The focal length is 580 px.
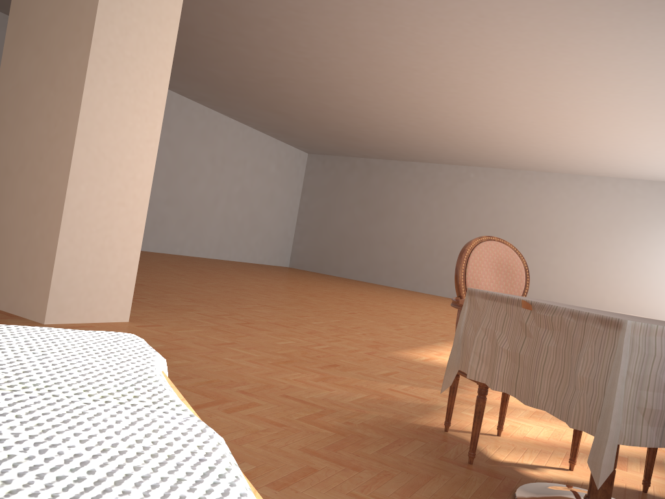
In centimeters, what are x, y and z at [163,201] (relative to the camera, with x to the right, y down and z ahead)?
(-424, -138, 1450)

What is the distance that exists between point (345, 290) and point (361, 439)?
383 inches

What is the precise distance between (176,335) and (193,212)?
475 inches

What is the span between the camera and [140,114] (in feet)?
12.7

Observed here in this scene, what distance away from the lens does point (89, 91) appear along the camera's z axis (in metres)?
3.52

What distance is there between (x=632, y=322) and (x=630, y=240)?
15.4m

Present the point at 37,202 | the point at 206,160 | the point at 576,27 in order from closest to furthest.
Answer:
the point at 37,202
the point at 576,27
the point at 206,160

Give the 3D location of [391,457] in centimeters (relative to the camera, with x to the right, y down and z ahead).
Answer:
(22, 75, 216)

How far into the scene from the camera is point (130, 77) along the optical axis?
3771 millimetres

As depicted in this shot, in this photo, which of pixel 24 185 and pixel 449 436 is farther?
pixel 24 185

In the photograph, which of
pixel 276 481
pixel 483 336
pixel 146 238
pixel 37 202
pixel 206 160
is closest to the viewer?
pixel 276 481

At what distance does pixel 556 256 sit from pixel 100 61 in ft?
47.9

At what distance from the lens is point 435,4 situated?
283 inches

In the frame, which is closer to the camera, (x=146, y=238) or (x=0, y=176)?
(x=0, y=176)

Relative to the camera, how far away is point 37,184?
3.62 m

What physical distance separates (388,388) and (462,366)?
1296 mm

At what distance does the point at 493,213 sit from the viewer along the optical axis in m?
16.8

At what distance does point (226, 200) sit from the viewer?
54.5 ft

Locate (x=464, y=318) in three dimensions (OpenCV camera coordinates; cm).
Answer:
(49, 23, 213)

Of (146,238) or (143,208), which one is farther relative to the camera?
(146,238)

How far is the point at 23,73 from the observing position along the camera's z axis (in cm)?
378

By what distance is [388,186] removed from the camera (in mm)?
18481

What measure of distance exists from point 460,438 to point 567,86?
819 cm
